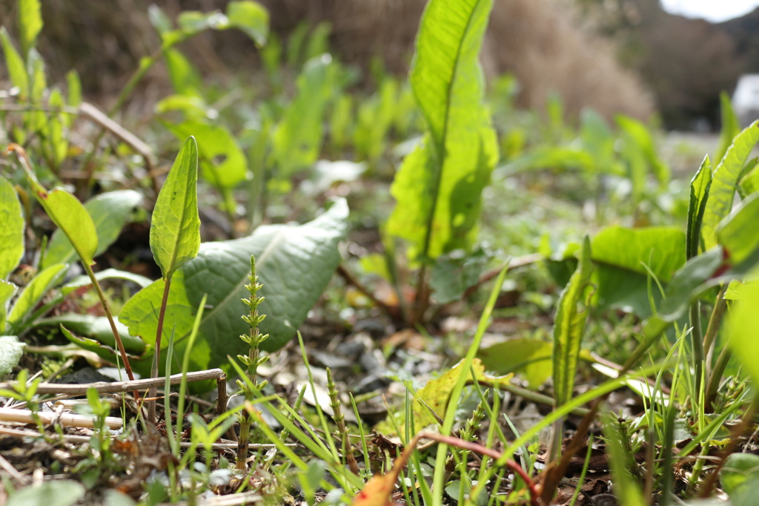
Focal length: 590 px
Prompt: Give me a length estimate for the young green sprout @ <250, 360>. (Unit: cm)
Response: 7.4 cm

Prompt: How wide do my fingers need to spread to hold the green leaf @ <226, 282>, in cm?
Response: 5.3 cm

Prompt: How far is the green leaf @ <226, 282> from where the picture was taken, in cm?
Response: 26.2 cm

